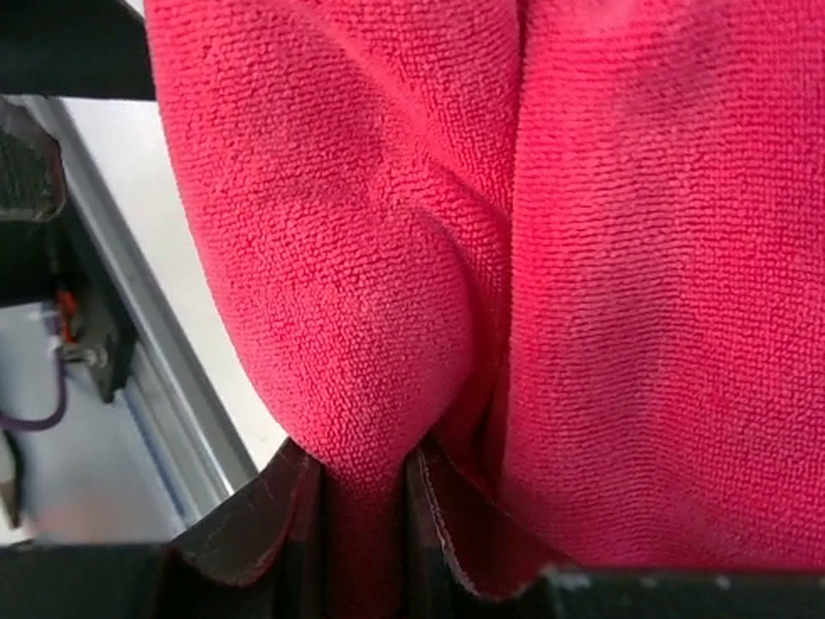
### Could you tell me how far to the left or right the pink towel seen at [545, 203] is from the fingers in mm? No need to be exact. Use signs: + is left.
-29

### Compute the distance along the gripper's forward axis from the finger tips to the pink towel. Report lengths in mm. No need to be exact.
5

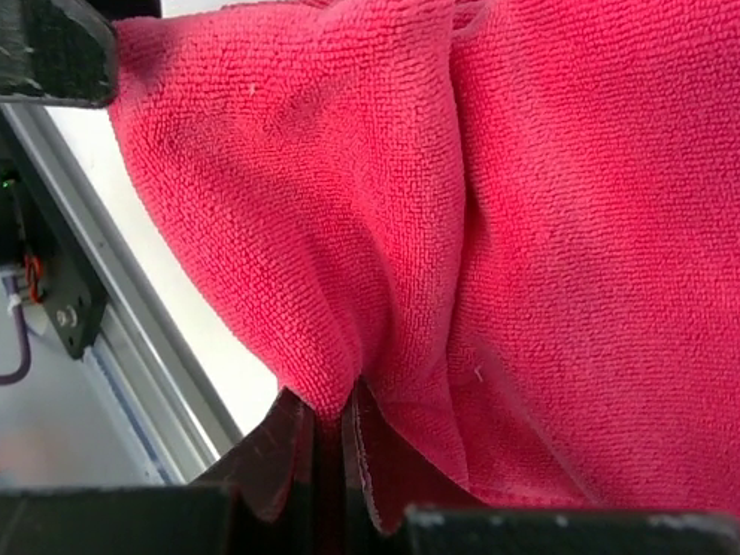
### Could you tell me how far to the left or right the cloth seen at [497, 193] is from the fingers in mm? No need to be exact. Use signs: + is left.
-36

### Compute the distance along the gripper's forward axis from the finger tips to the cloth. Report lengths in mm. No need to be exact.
17

